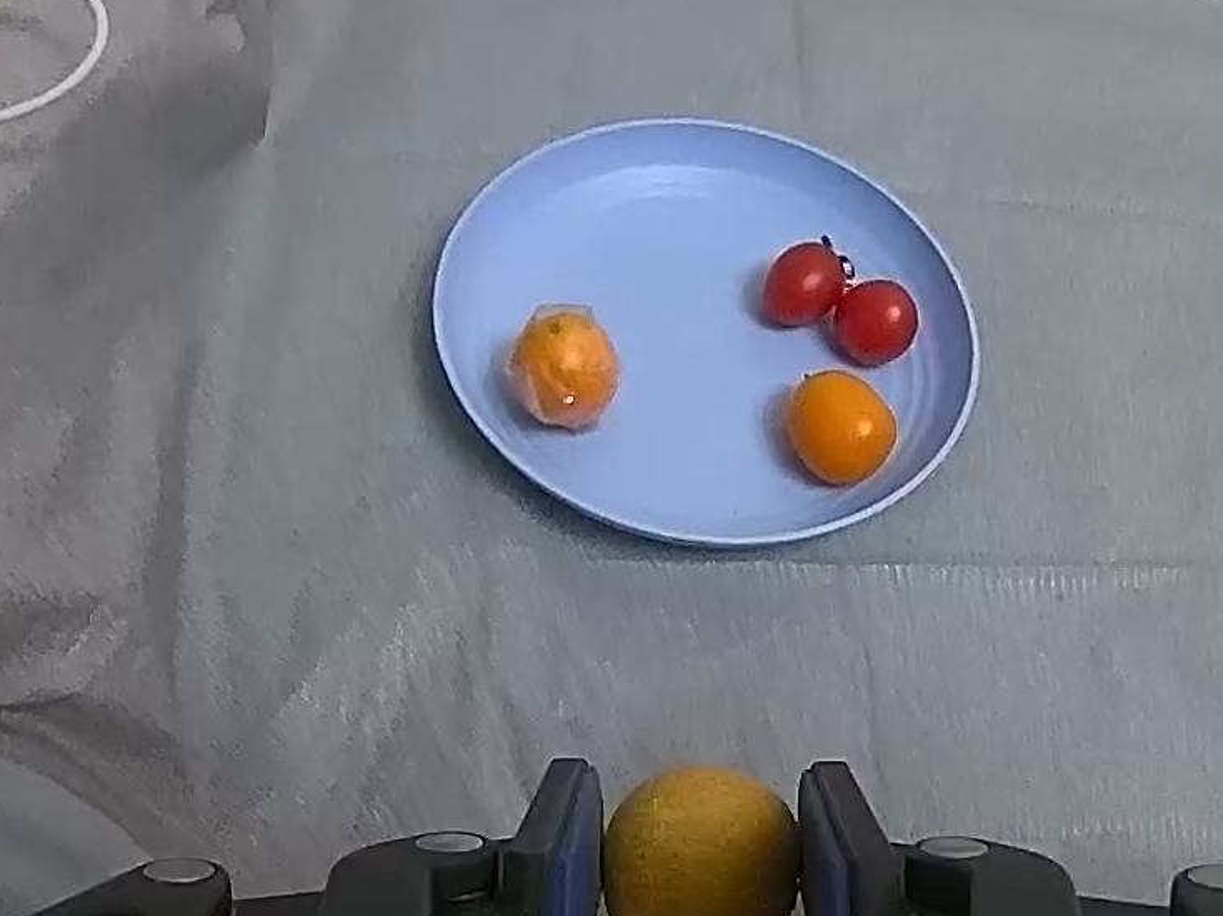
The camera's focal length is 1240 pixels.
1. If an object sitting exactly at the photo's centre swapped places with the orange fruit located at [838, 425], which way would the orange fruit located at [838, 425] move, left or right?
left
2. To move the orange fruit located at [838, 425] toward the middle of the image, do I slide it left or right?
left
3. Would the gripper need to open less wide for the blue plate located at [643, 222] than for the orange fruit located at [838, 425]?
no
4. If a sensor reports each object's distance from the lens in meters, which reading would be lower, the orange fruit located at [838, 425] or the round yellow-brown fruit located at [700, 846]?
the round yellow-brown fruit
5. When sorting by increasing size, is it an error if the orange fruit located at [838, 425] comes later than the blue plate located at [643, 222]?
yes
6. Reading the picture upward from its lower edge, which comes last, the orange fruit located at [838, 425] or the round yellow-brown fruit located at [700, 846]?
the orange fruit
